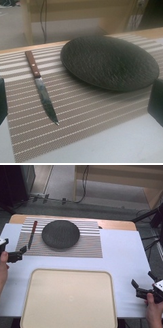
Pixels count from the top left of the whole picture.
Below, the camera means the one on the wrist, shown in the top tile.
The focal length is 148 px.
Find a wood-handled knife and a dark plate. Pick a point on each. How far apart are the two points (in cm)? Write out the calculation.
Wood-handled knife: at (41, 85), depth ≈ 27.3 cm
Dark plate: at (109, 61), depth ≈ 33.9 cm
Gap across the image ≈ 15.7 cm
Depth gap = 33.9 - 27.3 = 6.6 cm
Straight-line distance = sqrt(gap across the image^2 + depth gap^2) = sqrt(15.7^2 + 6.6^2) = 17.0 cm
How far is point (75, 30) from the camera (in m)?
2.129
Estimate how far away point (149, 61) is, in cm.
32.4
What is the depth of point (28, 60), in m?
0.335
